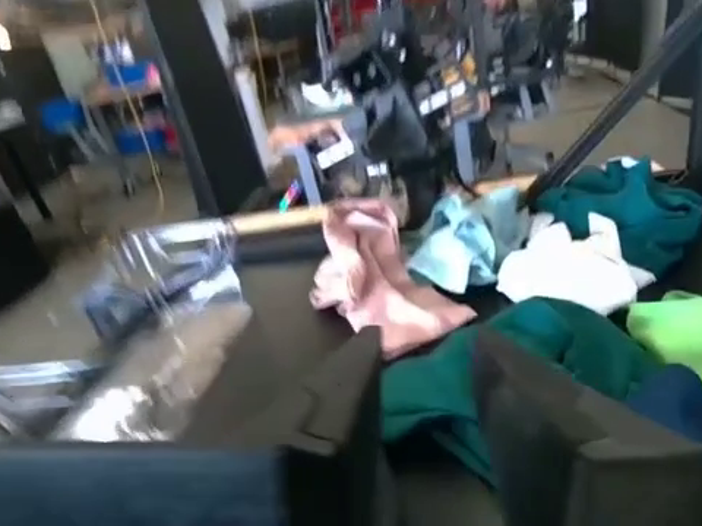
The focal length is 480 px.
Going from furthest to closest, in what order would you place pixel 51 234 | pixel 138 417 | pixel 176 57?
pixel 51 234, pixel 176 57, pixel 138 417

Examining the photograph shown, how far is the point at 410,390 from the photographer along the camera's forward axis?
35.4 centimetres

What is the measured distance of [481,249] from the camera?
1.662 ft

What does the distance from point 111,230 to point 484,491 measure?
4.20 meters

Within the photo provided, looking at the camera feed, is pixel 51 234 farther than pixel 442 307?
Yes

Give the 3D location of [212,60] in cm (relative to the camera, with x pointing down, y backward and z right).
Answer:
(-146.2, -350.3, -99.2)

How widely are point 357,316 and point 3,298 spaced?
10.832 feet

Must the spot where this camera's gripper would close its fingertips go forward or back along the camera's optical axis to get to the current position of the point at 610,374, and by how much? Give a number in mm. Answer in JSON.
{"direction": "forward", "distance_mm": 196}

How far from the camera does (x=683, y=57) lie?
1.827 feet

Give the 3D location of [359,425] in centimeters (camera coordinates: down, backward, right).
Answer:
(2.4, -6.9, 0.1)

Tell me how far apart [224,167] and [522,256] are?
133.43 inches

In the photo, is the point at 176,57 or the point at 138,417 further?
the point at 176,57

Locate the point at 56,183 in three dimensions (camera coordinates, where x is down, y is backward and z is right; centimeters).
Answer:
(-69.3, -431.2, -256.0)

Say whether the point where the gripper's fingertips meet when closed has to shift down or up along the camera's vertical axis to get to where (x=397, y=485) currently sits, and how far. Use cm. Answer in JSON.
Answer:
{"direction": "down", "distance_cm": 13.4}

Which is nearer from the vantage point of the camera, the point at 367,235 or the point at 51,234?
the point at 367,235

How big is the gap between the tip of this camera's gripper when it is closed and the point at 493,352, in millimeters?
23

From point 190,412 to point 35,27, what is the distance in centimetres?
499.8

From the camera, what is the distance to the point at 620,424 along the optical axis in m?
0.06

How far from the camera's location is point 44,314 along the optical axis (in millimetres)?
2839

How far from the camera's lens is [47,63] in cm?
428.0

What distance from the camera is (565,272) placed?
1.486 ft

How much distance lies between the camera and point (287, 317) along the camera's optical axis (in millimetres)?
559

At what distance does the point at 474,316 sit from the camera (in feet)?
1.54

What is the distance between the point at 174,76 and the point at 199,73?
19.5 cm

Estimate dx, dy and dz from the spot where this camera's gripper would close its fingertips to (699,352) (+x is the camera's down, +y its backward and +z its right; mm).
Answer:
(44, -206, 228)

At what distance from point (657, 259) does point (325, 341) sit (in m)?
0.35

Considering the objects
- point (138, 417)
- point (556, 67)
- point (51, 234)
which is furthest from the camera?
point (51, 234)
